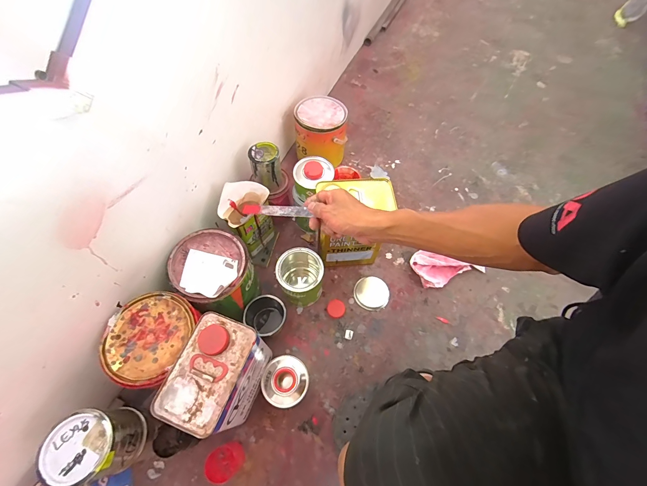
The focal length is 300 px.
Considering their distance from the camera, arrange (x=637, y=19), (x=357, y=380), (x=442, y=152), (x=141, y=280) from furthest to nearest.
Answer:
(x=637, y=19), (x=442, y=152), (x=357, y=380), (x=141, y=280)

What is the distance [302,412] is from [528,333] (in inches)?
19.16

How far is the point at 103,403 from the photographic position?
1.939 feet

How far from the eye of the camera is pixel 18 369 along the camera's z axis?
0.434m

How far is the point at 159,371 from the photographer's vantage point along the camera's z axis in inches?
20.05

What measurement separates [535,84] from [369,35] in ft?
2.411

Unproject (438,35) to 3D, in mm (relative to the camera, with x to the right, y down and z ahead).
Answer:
(544, -975, 1398)

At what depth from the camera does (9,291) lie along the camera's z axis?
1.236 ft

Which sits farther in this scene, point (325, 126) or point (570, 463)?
point (325, 126)

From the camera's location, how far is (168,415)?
443 mm

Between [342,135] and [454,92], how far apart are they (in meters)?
0.658

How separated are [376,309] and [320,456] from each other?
351mm

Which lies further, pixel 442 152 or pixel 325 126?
pixel 442 152

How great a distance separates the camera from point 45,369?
470mm

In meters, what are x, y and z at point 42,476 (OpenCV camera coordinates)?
(-0.405, 0.337, 0.429)

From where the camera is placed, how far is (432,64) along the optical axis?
1290mm

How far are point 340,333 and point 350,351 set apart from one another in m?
0.048

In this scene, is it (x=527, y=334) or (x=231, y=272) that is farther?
(x=231, y=272)

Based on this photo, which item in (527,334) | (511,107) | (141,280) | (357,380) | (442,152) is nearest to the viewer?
(527,334)

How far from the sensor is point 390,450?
0.250 meters

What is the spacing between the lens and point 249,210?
1.985ft

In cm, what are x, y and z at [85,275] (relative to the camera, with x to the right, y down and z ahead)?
(-37.6, 5.1, 46.9)

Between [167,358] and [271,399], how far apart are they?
0.769 feet
